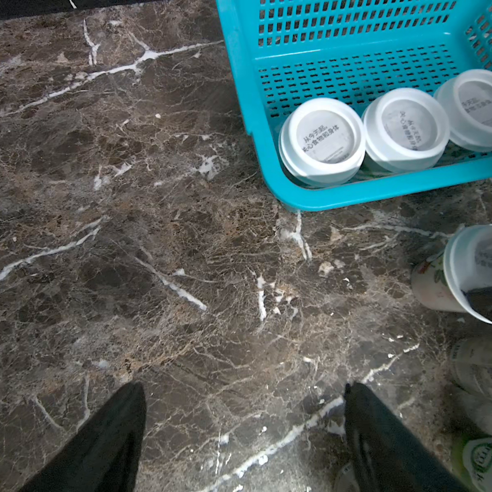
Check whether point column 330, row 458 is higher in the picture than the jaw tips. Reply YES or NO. NO.
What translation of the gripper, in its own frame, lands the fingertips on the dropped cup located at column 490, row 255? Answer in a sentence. Move 19.3 centimeters right, 2.0 centimeters down and 12.4 centimeters forward.
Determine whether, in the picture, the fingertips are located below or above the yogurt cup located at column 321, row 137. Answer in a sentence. In the picture, the fingertips are below the yogurt cup located at column 321, row 137.
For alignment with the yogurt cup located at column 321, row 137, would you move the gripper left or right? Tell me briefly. Right, judging by the image.
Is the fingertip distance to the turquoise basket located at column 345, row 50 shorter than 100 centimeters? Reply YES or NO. YES.
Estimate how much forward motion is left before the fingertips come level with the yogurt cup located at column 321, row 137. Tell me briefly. 18.0 centimeters in the pointing direction.
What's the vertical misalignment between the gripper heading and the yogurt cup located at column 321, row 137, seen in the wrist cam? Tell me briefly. Approximately 5.4 centimeters up.
